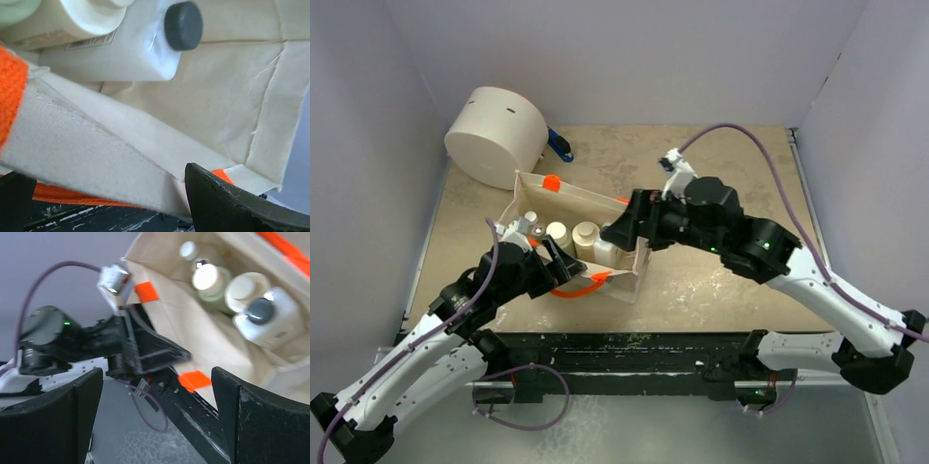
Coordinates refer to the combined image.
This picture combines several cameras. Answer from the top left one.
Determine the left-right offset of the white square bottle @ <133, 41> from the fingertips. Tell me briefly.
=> Estimate: 1.6 cm right.
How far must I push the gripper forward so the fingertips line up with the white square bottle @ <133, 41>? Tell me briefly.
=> 8.8 cm in the pointing direction.
